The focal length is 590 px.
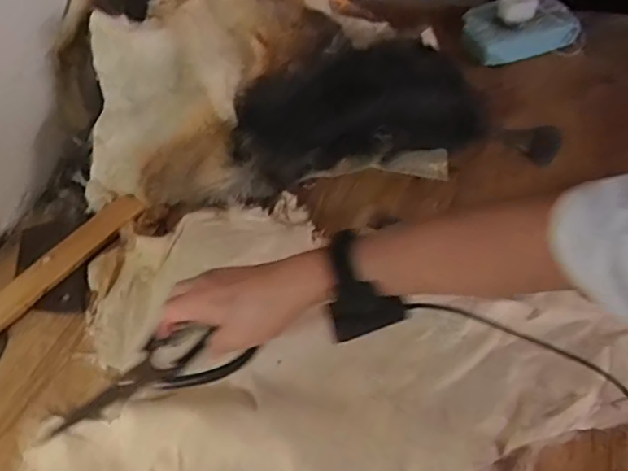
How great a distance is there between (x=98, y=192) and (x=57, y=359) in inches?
9.54

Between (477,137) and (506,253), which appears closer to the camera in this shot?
(506,253)

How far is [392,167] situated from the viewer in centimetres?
77.9

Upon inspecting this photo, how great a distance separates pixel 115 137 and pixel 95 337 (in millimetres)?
261

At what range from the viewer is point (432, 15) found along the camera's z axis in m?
1.103

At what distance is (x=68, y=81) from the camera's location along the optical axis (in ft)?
2.685

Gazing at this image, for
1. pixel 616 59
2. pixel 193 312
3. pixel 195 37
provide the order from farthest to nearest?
1. pixel 616 59
2. pixel 195 37
3. pixel 193 312

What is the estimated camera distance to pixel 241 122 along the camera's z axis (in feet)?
2.473

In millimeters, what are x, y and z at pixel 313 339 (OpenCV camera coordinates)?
(-1, 110, 617)

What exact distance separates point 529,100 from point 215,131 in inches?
19.03

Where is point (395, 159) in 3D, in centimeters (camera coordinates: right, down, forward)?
(10.7, -10.0, 77.9)

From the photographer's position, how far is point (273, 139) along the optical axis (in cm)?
76.2

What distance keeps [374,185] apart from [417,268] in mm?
366

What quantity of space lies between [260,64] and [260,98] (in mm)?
47

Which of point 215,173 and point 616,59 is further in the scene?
point 616,59

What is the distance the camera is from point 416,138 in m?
0.784

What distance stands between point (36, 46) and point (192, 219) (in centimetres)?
31.4

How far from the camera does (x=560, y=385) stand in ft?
1.872

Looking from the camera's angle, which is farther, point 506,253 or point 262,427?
point 262,427

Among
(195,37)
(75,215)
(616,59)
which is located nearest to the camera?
(195,37)

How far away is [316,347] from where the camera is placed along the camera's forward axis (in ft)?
2.007

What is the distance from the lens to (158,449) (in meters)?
0.543

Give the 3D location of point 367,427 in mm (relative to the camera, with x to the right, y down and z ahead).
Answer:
(50, 183, 557)
